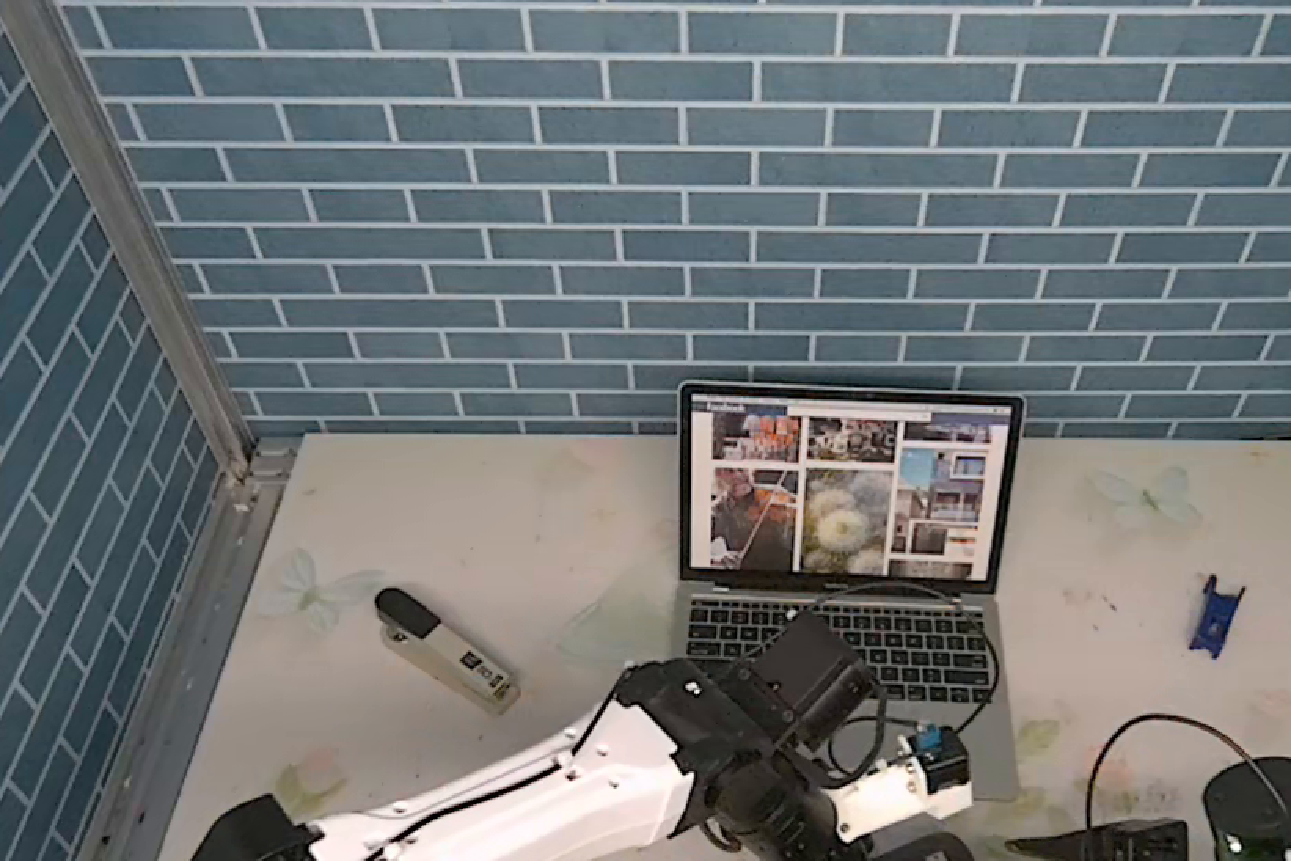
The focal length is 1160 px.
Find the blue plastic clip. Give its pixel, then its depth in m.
(1219, 607), 1.083 m
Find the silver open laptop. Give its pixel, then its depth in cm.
(896, 501), 104.8 cm
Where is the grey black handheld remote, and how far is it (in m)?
(407, 624), 1.026 m
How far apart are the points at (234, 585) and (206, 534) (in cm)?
10.8
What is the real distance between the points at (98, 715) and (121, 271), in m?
0.403
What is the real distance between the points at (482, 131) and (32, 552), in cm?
50.2
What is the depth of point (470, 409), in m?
1.241
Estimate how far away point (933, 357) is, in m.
1.184
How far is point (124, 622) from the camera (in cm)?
106.6
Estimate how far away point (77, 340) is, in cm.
98.7
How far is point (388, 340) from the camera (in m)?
1.158
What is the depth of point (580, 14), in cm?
90.9
